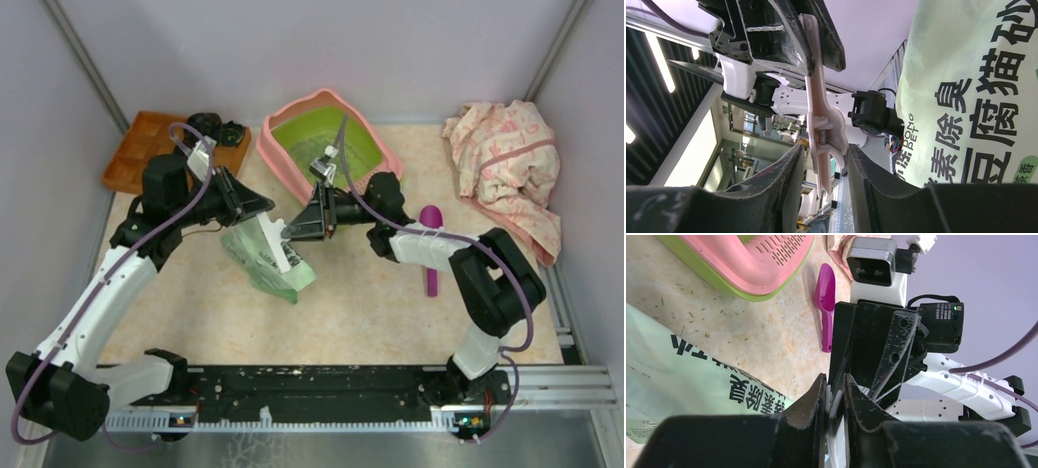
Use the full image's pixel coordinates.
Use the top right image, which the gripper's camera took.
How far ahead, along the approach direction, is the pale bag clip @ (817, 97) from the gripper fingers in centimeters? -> 0.6 centimetres
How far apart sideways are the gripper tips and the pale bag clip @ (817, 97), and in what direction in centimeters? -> left 0.4 centimetres
